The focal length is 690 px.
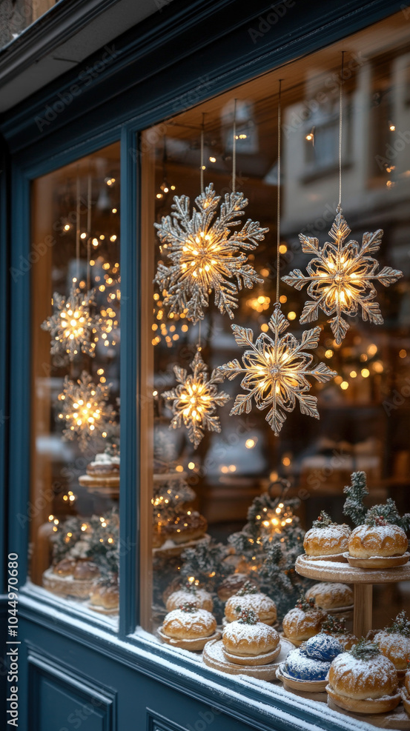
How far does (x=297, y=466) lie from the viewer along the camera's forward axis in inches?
154

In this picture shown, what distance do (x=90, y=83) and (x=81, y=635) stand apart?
2.27 meters

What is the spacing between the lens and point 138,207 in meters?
2.75

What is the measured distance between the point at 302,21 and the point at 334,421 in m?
2.22

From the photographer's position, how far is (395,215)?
10.0 ft

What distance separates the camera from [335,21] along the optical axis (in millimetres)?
1949

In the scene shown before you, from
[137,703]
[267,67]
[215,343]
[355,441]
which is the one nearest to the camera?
[267,67]

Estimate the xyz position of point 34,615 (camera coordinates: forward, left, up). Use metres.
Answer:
(3.25, 0.80, -1.18)

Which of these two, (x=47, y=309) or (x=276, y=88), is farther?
(x=47, y=309)

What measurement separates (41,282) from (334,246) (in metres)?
1.86

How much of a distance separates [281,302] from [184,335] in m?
0.78

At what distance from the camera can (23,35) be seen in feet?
8.91

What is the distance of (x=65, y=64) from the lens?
2836 millimetres

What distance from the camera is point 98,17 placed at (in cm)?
246

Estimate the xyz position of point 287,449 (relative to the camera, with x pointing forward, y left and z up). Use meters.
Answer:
(3.82, -0.45, -0.46)

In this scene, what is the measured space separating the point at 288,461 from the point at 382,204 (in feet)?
5.36

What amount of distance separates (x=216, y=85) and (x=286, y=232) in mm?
762

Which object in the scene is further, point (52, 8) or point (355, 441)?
point (355, 441)

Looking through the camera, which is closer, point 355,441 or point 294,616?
point 294,616

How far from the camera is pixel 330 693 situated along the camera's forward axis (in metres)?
1.93

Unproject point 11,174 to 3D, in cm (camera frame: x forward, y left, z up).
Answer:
(360, 101, 99)

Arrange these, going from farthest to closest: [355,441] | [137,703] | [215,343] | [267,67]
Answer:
[355,441]
[215,343]
[137,703]
[267,67]

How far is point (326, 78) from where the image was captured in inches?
96.3
